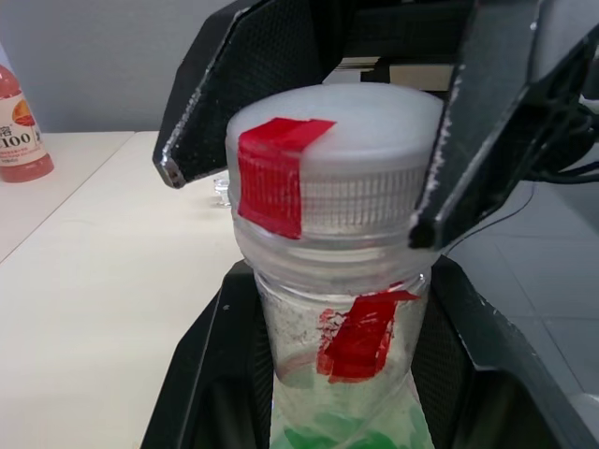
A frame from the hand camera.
From the lens, point x=304, y=372 is about 6.8 cm away.
From point x=266, y=386 to point x=385, y=364 it is 2.2 cm.
The range from the camera to point x=278, y=277 is 5.9 cm.
The direct distance between point x=278, y=277 and point x=31, y=133 works out to 55.4 cm.
In the real scene, point x=416, y=355 and point x=272, y=238 are separated by 4.1 cm, point to point.
Seen from the camera, point x=416, y=355 lies at a depth of 7.4 cm.
